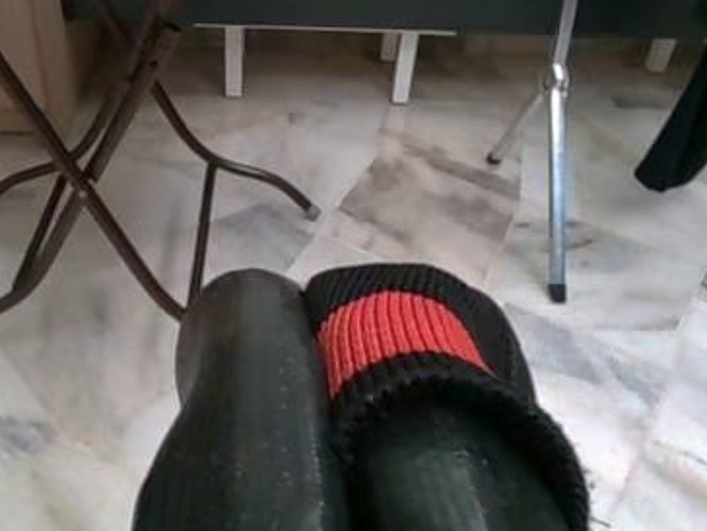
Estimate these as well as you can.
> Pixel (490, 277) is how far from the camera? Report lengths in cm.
135.6 cm
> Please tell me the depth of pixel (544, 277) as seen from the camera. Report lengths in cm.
137.1 cm
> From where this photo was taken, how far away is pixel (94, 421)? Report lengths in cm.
102.2 cm
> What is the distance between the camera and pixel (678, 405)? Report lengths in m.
1.168 m
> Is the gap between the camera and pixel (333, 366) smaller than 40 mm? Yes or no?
No
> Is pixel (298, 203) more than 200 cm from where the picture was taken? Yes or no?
No
